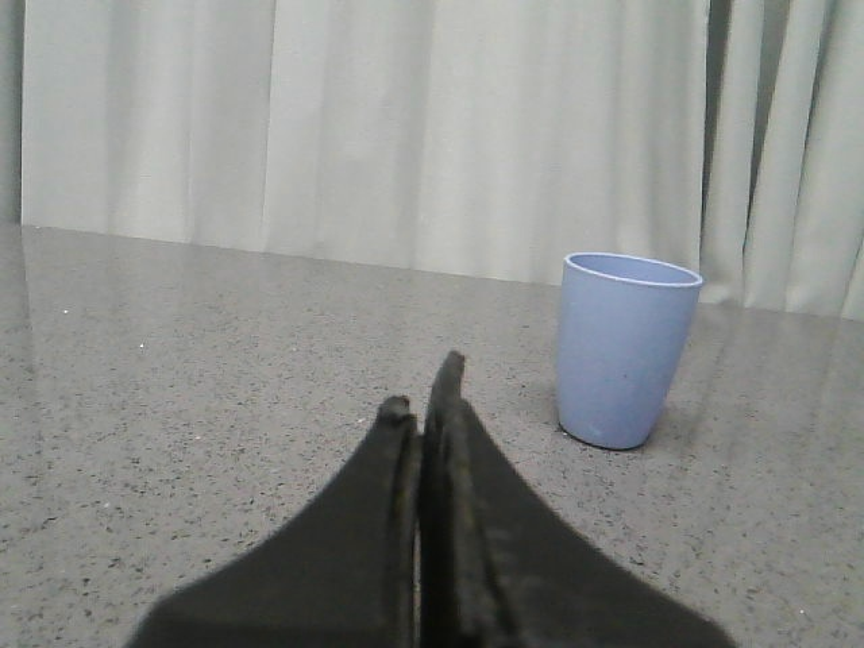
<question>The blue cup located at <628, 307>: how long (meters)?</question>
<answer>0.121</answer>
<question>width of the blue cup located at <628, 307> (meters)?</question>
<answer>0.068</answer>
